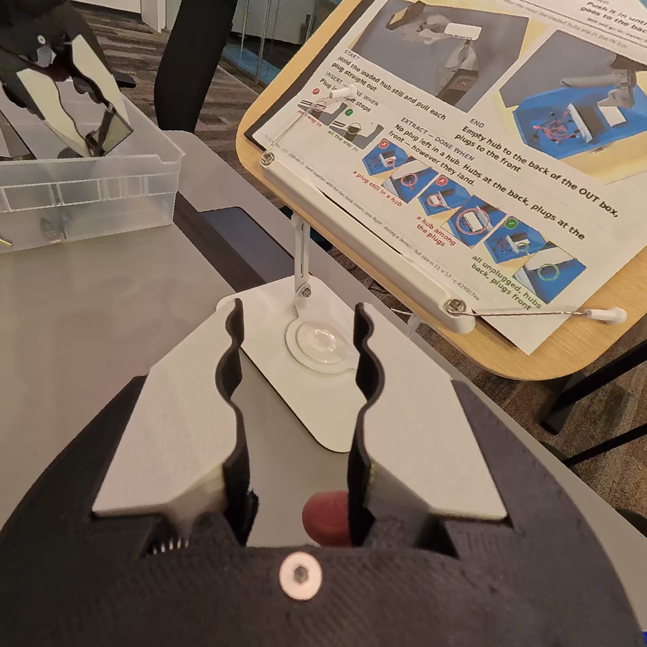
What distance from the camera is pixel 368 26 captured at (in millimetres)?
311

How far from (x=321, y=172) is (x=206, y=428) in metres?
0.258

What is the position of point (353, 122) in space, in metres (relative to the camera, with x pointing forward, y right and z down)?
(0.294, 0.023, -0.164)

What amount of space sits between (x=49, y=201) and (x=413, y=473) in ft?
1.438

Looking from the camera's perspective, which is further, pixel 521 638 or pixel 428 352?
pixel 428 352

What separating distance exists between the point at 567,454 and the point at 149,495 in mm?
1924

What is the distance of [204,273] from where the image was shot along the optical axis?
0.433 metres

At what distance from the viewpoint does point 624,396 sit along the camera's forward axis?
1.998m

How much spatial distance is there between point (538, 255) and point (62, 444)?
1.198ft

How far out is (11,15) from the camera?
0.991 feet

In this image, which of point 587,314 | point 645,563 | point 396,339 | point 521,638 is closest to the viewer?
point 521,638

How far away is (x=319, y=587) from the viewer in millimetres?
48

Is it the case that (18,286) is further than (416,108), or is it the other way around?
(18,286)

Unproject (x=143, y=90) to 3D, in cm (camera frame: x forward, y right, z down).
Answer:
(280.4, -148.1, -189.1)

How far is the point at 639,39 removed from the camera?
25.4 cm

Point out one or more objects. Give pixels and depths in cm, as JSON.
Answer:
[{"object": "bin", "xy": [20, 193], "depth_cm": 32.1}, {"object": "grey table", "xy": [20, 372], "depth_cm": 27.5}, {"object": "printed instruction sheet", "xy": [511, 127], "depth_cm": 25.8}, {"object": "black chair", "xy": [194, 47], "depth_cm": 102.8}]

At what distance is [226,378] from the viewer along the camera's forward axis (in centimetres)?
9.6

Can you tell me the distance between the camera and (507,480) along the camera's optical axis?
0.069m
